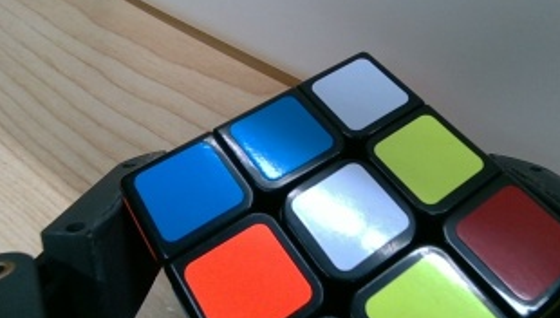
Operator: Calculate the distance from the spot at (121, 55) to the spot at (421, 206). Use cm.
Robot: 14.5 cm
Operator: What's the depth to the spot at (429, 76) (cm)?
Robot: 10.1 cm
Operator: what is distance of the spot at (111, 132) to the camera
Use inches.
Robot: 5.7 in
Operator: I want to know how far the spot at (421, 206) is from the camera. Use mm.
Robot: 66 mm
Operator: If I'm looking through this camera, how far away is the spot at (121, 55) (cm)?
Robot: 16.7 cm
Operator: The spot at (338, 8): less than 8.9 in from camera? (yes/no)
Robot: yes
